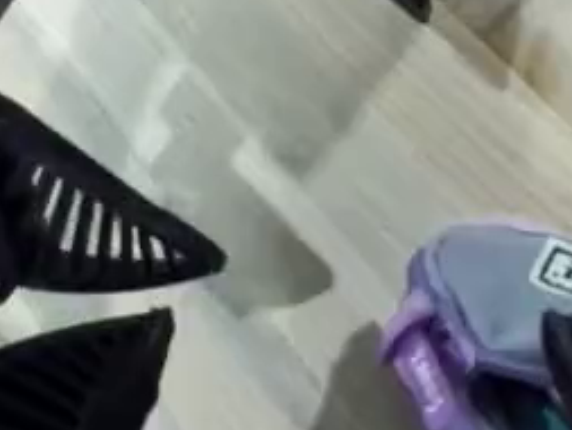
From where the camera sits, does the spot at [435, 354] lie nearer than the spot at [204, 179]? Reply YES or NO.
YES

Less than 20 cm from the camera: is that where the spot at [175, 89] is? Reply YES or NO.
NO

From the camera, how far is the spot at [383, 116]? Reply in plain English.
Approximately 33.1 cm.

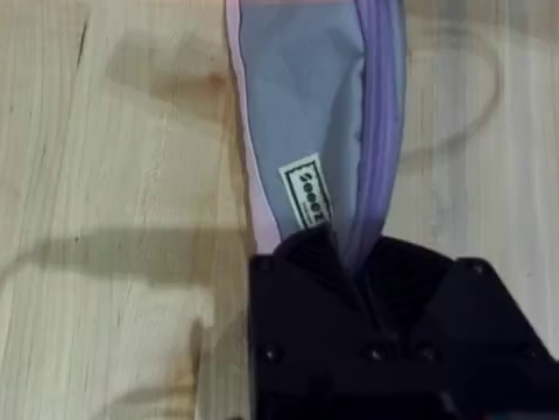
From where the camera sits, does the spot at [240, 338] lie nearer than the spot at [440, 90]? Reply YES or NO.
YES

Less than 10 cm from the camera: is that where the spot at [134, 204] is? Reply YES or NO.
NO

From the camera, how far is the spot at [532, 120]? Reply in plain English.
Approximately 30.4 cm.

